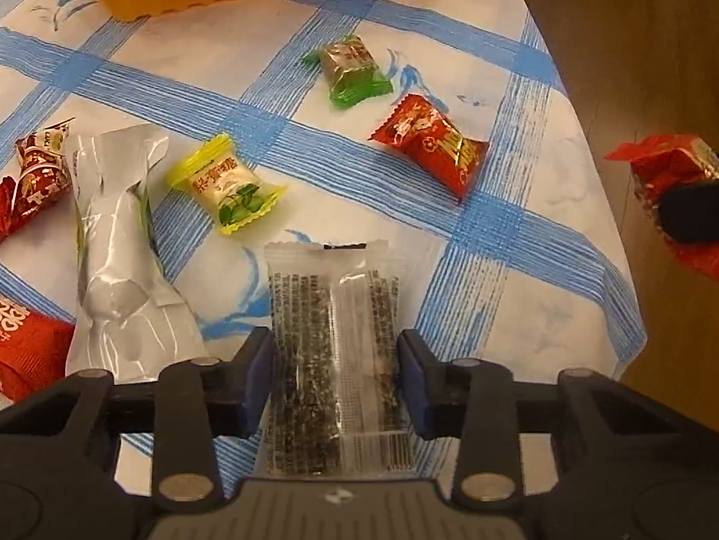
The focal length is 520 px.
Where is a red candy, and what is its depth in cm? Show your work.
Location: (431, 142)
Edge pixels: (418, 165), (448, 120)
Apparent size = sqrt((448 - 418)**2 + (165 - 120)**2) = 54 px
Physical size ~ 2.3 cm
Distance from the camera = focal length * physical size / apparent size = 520 * 2.3 / 54 = 22.1 cm
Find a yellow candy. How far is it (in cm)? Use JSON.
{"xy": [223, 185], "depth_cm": 19.6}
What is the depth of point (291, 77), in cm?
24.7
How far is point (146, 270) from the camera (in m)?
0.166
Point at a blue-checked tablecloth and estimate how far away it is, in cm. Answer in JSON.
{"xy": [455, 205], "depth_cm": 21.0}
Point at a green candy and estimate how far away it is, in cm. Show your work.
Location: (347, 67)
Edge pixels: (329, 44), (365, 98)
Apparent size = sqrt((365 - 329)**2 + (98 - 44)**2) = 65 px
Physical size ~ 3.1 cm
Distance from the camera = focal length * physical size / apparent size = 520 * 3.1 / 65 = 24.8 cm
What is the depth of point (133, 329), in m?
0.157
